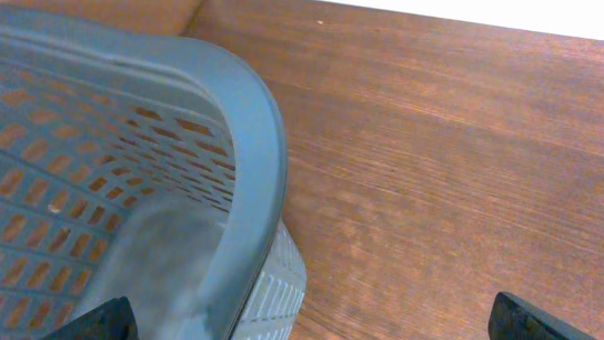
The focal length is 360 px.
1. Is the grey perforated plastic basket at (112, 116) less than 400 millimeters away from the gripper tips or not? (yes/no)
Yes
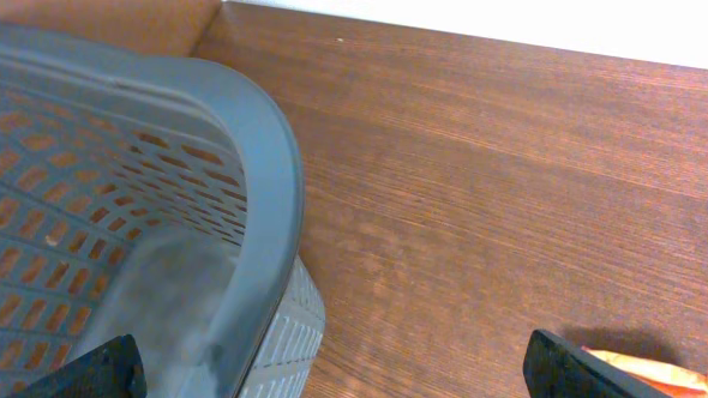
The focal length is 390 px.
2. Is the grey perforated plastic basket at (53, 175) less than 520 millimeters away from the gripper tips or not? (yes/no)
Yes
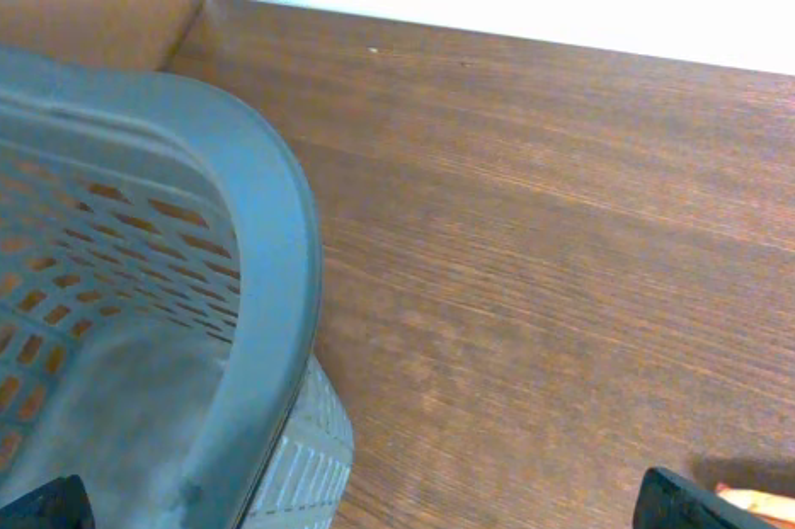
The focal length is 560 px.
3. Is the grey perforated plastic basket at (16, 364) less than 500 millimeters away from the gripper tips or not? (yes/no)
Yes
